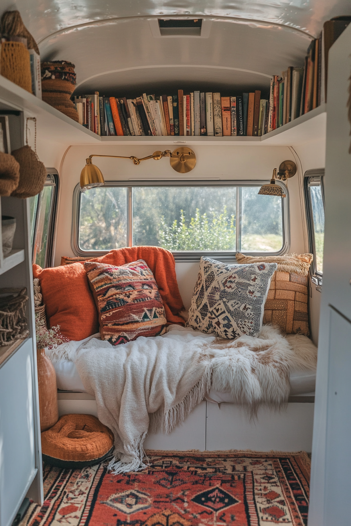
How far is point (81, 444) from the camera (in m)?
2.123
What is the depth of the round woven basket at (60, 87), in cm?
221.7
